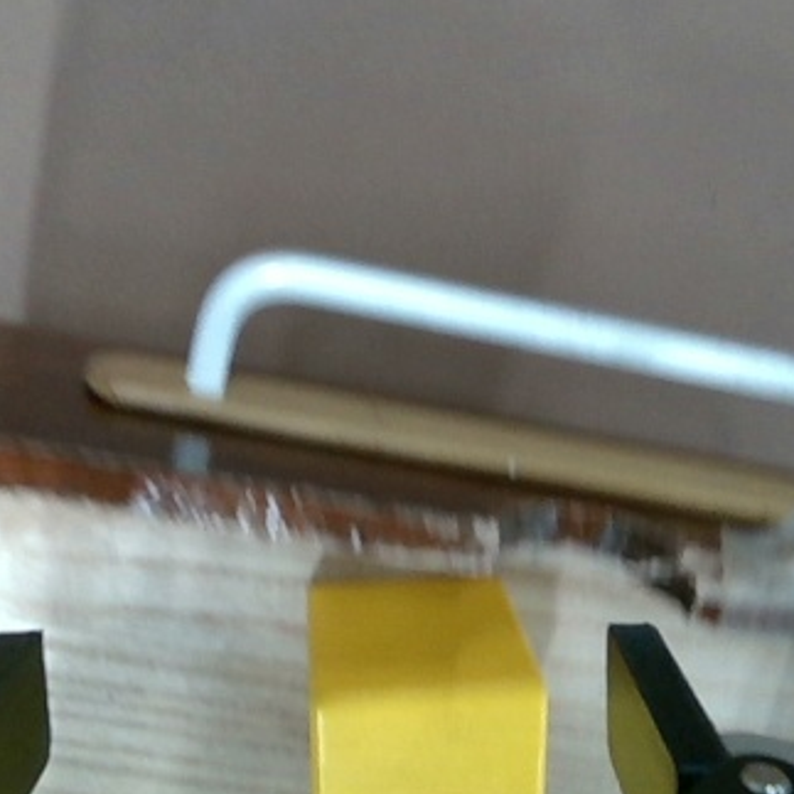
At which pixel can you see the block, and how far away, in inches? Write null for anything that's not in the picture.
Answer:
(426, 728), 8 inches
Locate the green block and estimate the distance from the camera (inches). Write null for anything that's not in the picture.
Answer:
null
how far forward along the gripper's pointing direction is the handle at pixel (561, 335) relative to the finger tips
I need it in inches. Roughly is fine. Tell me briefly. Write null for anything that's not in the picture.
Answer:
Approximately 2 inches.
